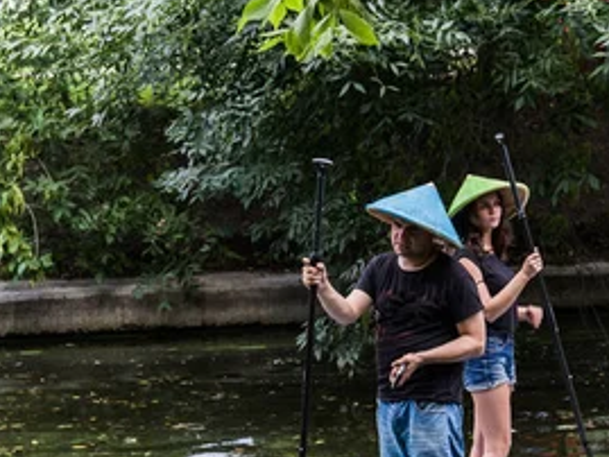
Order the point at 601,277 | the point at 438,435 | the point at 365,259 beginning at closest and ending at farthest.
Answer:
the point at 438,435
the point at 365,259
the point at 601,277

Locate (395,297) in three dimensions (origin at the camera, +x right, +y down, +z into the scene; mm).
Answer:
(352, 269, 7120)

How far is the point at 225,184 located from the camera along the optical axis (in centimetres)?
1365

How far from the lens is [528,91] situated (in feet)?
41.9

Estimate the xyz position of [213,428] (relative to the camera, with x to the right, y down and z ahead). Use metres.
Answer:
(-0.59, 1.30, 11.98)

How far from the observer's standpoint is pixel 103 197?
665 inches

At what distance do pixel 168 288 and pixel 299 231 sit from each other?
311 centimetres

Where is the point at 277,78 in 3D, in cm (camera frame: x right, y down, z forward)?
(-19, -106, 1296)

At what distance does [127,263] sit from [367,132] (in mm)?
4555

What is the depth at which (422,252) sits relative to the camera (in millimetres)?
7075

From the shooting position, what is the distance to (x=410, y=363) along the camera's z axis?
22.9ft

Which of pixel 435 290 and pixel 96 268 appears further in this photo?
pixel 96 268

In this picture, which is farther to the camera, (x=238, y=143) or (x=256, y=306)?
(x=256, y=306)

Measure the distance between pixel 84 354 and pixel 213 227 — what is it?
5.79 feet

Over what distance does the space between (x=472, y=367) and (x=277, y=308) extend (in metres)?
8.30

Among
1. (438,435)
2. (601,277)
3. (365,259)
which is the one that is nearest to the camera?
(438,435)

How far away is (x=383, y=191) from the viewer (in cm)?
1313

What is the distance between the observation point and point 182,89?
45.1 feet

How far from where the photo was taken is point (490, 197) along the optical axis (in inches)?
316

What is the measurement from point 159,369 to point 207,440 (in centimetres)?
291

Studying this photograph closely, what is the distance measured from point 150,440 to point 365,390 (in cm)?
218

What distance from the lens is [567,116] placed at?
541 inches

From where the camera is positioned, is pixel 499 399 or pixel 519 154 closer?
pixel 499 399
